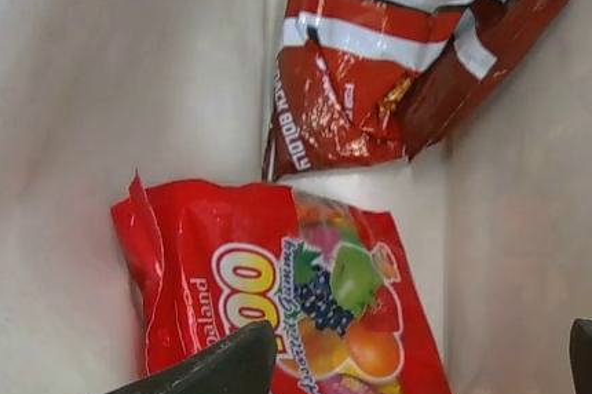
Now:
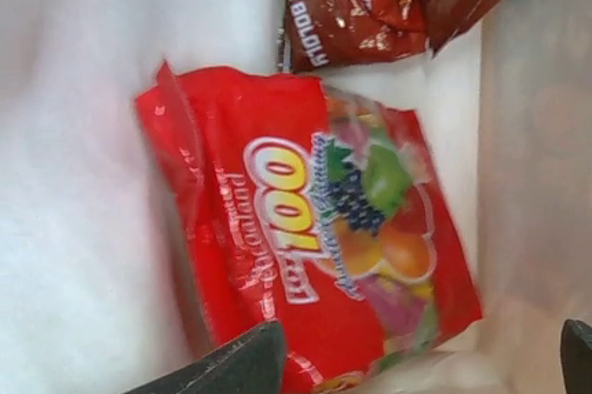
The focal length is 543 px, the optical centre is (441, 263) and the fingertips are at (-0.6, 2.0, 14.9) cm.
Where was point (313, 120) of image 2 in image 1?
[283, 225]
